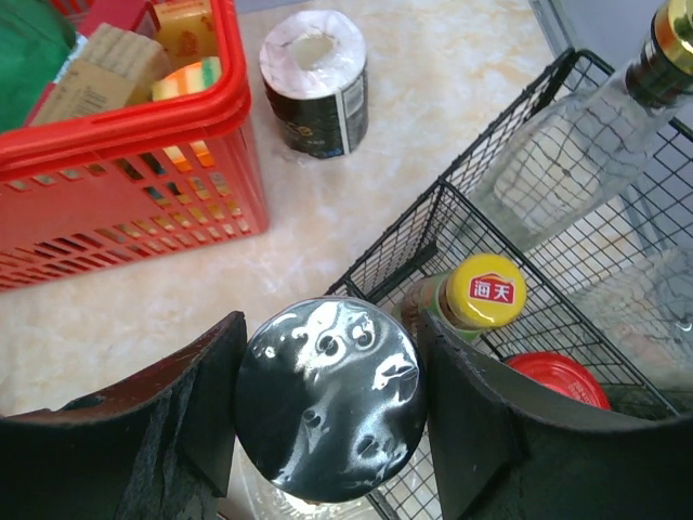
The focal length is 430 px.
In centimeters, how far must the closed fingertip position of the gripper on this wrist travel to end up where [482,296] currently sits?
7.1

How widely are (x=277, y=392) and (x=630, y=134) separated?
170 mm

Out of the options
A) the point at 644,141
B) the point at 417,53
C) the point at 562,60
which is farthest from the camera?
the point at 417,53

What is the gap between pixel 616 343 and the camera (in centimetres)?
20.5

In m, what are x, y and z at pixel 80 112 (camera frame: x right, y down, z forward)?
(-0.187, -0.107, 0.295)

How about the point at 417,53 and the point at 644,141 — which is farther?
the point at 417,53

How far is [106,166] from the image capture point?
242 millimetres

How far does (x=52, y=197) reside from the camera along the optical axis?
0.263 meters

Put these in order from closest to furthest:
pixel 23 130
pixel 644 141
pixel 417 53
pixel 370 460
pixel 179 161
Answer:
pixel 370 460, pixel 644 141, pixel 23 130, pixel 179 161, pixel 417 53

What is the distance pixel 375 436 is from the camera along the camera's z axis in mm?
121

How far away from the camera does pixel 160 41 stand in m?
0.425

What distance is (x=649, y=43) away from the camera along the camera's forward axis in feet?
0.457

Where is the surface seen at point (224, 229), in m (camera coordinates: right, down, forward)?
(-0.114, -0.032, 0.396)

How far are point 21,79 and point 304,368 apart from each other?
392 millimetres

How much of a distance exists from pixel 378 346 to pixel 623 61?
542mm

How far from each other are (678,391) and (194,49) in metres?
0.498

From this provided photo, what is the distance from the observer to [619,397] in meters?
0.230

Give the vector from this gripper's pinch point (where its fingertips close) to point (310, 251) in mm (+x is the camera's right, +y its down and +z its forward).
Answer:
(-33, -32, 282)

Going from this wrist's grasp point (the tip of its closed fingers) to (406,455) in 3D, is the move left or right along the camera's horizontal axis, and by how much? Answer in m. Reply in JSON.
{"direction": "right", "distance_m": 0.021}

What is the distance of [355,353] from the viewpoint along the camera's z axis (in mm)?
125

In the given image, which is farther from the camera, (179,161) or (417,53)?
(417,53)

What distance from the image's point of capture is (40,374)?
0.405 m

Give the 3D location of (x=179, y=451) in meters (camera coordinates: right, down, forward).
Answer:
(-0.034, 0.038, 0.085)

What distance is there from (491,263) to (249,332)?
11.09 inches

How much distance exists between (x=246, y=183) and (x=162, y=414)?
0.844 ft

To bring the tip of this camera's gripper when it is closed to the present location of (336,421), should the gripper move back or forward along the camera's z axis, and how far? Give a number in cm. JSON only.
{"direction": "back", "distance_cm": 2.8}

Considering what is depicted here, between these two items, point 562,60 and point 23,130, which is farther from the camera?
point 562,60
